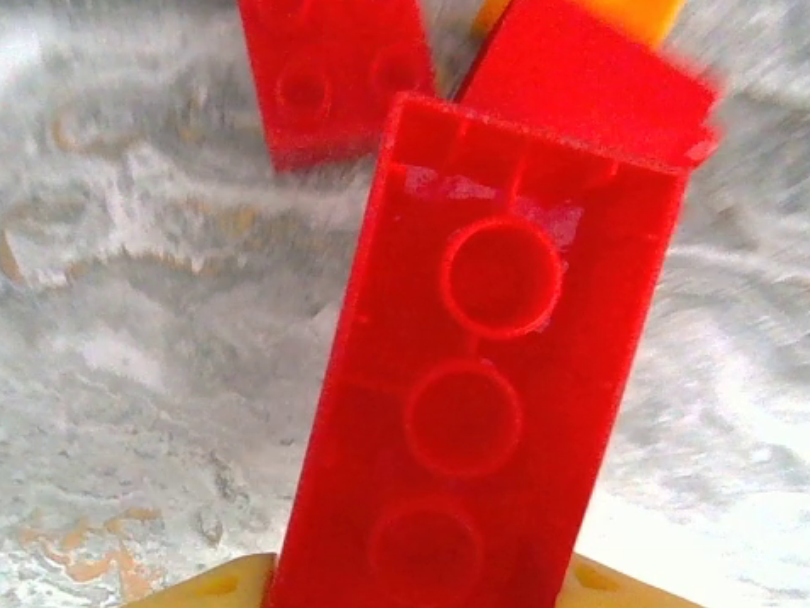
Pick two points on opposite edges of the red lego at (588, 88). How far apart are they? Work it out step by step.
Real size ~ 4.2 cm
Edges: (490, 35), (708, 154)
Size in pixels = sqrt((708 - 490)**2 + (154 - 35)**2) = 248 px
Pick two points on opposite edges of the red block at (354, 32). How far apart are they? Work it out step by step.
Real size ~ 3.0 cm
Edges: (250, 54), (419, 19)
Size in pixels = sqrt((419 - 250)**2 + (54 - 19)**2) = 173 px
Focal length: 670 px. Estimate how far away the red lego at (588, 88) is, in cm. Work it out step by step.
Depth = focal length * real size / size in pixels = 670 * 4.2 / 248 = 11.3 cm
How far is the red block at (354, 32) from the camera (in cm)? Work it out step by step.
Depth = focal length * real size / size in pixels = 670 * 3.0 / 173 = 11.6 cm
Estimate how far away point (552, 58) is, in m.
0.108
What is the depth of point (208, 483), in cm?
13.4
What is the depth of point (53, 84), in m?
0.128
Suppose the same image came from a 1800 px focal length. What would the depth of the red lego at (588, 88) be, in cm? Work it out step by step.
Depth = focal length * real size / size in pixels = 1800 * 4.2 / 248 = 30.5 cm
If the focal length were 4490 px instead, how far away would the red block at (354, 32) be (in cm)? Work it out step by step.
Depth = focal length * real size / size in pixels = 4490 * 3.0 / 173 = 77.9 cm
